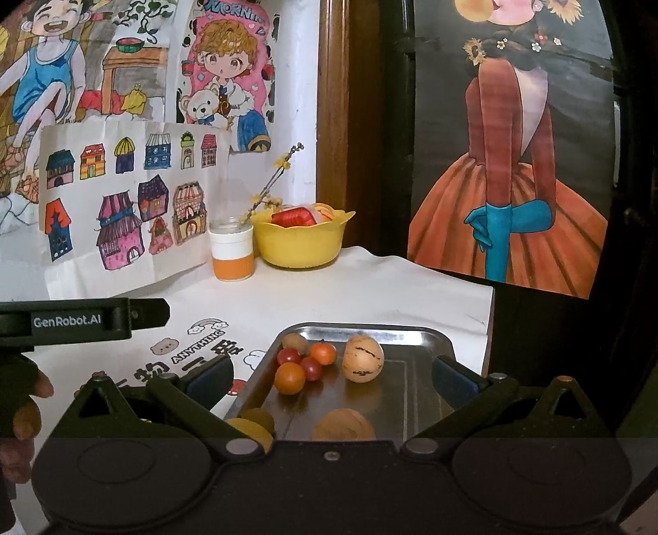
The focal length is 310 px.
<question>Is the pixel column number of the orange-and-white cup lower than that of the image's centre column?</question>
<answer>yes</answer>
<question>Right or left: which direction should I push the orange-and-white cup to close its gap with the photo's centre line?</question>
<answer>right</answer>
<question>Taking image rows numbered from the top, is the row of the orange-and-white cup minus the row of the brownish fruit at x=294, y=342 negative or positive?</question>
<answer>negative</answer>
